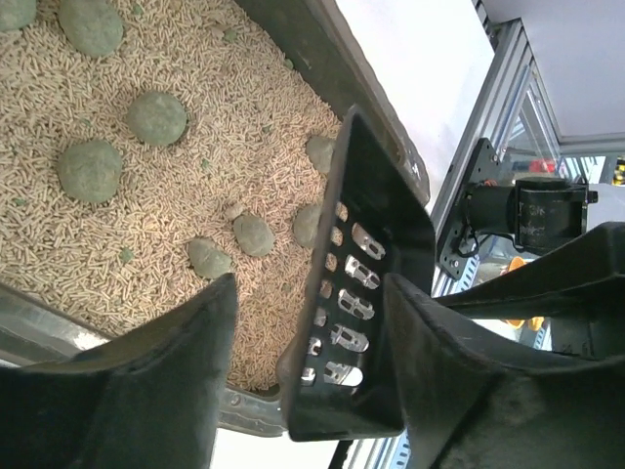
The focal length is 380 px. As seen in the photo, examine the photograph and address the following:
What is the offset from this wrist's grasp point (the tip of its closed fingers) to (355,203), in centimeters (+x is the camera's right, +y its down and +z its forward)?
(2.1, -3.3, 2.3)

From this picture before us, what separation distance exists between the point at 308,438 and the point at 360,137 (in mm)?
104

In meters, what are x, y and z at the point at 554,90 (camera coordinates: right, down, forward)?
(0.424, -0.257, 0.668)

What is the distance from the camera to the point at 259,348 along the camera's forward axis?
0.299m

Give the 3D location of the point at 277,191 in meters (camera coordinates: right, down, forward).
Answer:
(-0.029, -0.034, 0.296)

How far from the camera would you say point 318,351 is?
0.158 m

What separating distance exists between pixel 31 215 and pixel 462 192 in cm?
46.4

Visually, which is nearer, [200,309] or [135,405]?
[135,405]

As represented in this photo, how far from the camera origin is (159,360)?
0.079m

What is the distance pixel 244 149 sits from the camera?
0.283m

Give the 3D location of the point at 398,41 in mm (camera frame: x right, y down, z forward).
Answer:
(90, -209, 408)

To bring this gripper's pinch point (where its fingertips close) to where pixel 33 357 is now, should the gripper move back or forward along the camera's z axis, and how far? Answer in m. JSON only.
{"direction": "forward", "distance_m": 0.021}

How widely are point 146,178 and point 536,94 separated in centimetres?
67.2

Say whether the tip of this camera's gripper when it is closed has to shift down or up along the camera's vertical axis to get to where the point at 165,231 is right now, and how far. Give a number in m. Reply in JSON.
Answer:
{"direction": "up", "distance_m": 0.021}

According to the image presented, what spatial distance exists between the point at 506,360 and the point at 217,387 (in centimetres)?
9.0

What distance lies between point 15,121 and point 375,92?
0.706ft

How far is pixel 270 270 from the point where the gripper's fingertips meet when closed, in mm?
151

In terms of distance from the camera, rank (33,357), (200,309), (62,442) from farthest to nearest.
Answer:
(33,357), (200,309), (62,442)

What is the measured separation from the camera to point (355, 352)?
181 mm

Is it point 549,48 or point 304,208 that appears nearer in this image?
point 304,208

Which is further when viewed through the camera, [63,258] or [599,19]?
[599,19]

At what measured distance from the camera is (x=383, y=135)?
301 millimetres

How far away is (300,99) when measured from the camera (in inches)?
11.90

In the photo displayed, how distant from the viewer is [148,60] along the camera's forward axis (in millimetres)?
234

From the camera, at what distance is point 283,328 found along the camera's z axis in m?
0.318

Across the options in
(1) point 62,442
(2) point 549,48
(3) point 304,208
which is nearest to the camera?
(1) point 62,442

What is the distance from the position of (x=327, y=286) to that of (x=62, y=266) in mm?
151
